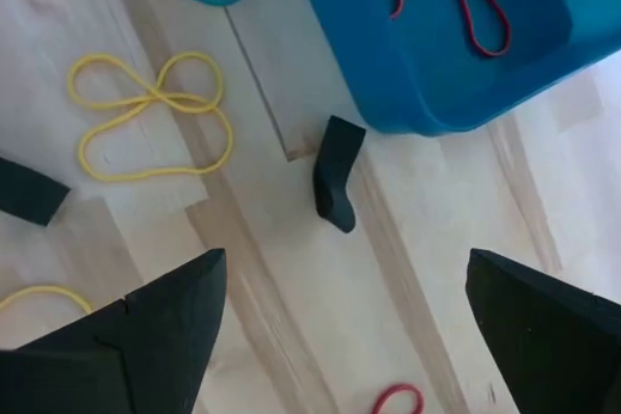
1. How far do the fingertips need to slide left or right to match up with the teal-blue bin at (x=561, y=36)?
I'd say 14.9cm to the right.
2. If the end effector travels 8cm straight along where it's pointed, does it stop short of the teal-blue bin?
yes
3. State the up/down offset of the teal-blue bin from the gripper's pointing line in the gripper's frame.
Jog 7.0cm up.
